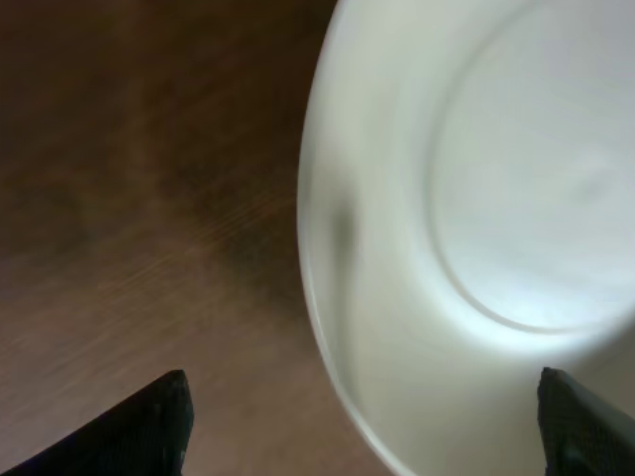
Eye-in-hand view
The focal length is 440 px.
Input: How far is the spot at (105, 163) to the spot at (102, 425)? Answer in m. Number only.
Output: 0.075
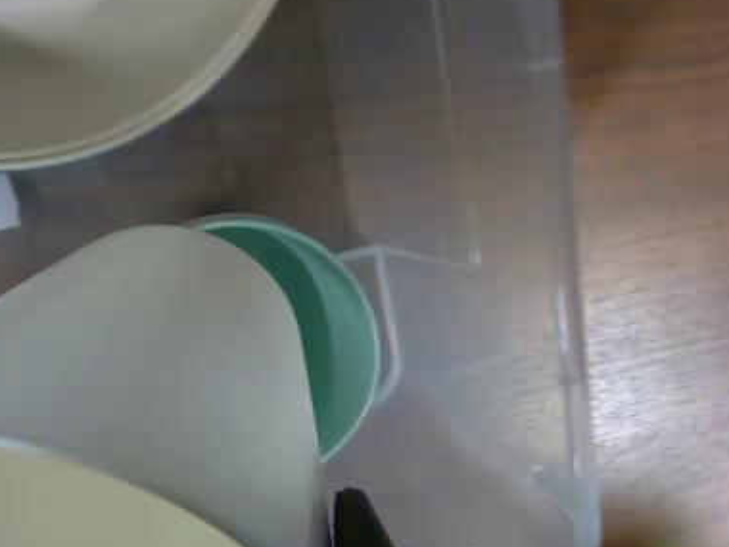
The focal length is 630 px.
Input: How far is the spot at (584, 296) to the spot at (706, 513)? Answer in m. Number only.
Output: 0.169
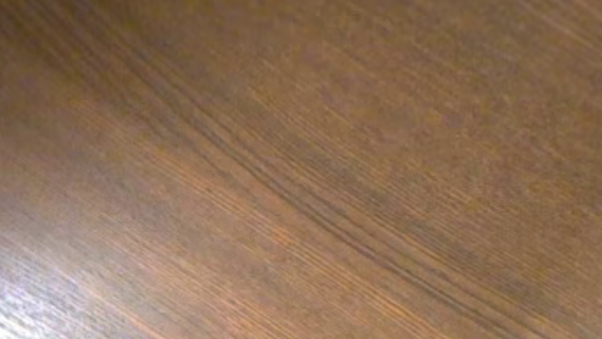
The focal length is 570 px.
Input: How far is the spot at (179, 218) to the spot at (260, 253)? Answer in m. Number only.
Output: 0.052
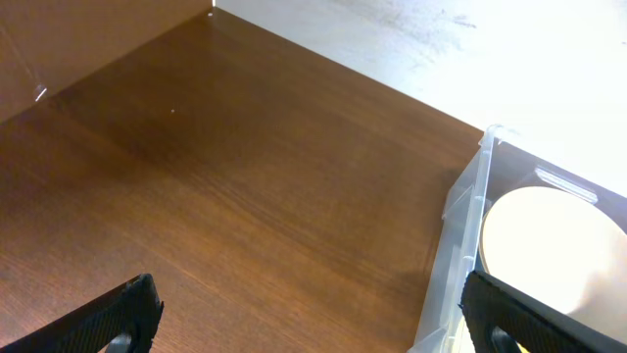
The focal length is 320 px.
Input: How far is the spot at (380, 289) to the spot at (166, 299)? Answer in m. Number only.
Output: 0.261
